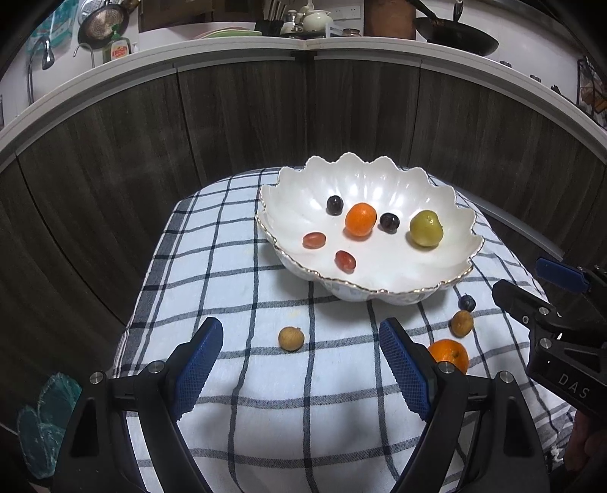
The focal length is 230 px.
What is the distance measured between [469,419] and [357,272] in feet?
0.678

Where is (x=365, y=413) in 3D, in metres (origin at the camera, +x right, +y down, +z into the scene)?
(0.054, 0.128, 0.156)

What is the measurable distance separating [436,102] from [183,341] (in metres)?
0.713

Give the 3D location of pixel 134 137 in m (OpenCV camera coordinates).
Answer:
(-0.351, -0.255, 0.352)

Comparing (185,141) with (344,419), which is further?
(185,141)

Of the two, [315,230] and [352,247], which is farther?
[315,230]

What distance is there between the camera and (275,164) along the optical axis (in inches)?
28.88

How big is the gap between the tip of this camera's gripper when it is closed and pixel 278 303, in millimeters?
116

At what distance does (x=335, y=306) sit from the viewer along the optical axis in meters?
0.240

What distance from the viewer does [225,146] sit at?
556 mm

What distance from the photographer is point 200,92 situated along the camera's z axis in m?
0.414

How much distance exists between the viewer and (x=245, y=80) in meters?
0.480

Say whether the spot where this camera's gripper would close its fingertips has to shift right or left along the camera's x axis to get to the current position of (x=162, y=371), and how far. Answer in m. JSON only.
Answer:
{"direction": "left", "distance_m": 0.049}

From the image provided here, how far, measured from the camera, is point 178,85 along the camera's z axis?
1.184 feet

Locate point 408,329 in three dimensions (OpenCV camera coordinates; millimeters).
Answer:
(111, 73, 212)

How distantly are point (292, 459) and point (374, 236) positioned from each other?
0.277m

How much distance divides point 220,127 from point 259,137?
143 millimetres

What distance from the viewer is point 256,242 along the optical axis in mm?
313

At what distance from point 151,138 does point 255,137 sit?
31.2 cm

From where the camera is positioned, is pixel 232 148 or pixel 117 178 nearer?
pixel 117 178

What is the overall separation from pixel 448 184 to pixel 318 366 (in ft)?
2.034

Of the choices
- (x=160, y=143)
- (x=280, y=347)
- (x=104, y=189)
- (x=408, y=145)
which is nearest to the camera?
(x=280, y=347)

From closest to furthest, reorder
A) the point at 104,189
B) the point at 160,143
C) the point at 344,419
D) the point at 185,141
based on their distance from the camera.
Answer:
the point at 344,419
the point at 104,189
the point at 160,143
the point at 185,141

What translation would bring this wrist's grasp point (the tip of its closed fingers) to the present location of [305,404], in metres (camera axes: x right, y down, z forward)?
(0.005, 0.086, 0.035)

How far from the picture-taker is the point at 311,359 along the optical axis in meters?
0.197

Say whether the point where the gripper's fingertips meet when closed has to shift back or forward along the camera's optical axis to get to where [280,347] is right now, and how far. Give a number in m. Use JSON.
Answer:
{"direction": "forward", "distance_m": 0.077}

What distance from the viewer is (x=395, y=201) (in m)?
0.350
